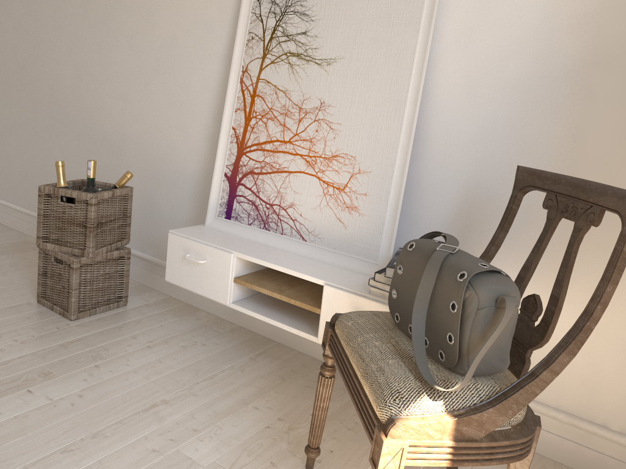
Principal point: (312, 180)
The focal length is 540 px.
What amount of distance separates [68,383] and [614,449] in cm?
169

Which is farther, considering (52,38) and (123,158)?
(52,38)

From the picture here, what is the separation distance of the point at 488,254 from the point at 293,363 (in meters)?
0.99

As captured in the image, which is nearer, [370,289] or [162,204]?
[370,289]

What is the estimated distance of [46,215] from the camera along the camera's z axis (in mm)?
2271

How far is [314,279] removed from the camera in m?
1.74

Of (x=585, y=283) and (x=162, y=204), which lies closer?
(x=585, y=283)

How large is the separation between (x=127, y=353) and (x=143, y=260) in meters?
0.77

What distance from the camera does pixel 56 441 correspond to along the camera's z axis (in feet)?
4.88

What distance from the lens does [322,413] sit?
1455mm

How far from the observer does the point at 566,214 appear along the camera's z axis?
125cm

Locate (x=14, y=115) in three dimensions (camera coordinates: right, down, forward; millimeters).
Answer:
(-1875, -406, 3393)

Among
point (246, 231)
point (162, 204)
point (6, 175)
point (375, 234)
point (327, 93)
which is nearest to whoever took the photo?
point (375, 234)

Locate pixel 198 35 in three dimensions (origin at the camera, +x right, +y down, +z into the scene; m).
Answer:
(-0.52, -0.65, 2.43)

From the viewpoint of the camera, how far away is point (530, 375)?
40.9 inches

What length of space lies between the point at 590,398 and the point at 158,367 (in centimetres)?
142

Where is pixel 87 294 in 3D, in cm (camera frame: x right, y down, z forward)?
(-96, 48, 228)

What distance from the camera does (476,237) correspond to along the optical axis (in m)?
1.76

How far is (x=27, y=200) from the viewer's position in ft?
11.0

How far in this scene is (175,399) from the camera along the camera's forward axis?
1.75m

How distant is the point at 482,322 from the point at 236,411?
1002 mm

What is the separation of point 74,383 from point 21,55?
7.65 feet

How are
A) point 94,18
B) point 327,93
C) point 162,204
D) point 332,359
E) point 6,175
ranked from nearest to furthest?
point 332,359
point 327,93
point 162,204
point 94,18
point 6,175
